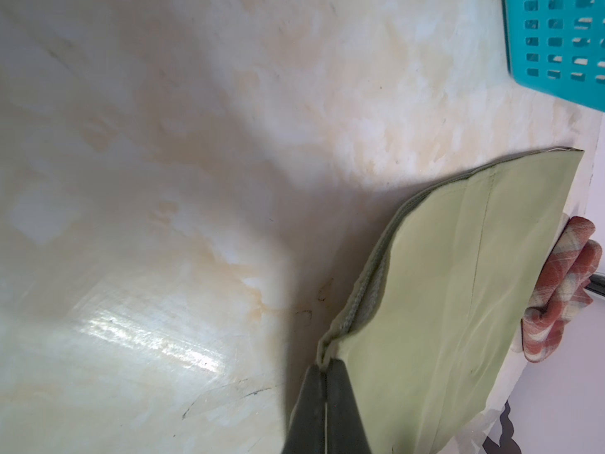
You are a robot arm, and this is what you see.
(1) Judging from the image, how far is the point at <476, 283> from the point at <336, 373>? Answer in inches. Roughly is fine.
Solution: about 10 in
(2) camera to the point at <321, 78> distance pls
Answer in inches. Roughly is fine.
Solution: about 5 in
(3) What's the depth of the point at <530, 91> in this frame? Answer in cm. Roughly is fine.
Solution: about 23 cm
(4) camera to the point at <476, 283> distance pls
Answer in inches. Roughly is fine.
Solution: about 11 in
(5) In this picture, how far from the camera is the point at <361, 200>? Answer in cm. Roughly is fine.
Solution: about 16 cm
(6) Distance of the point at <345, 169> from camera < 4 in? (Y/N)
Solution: N
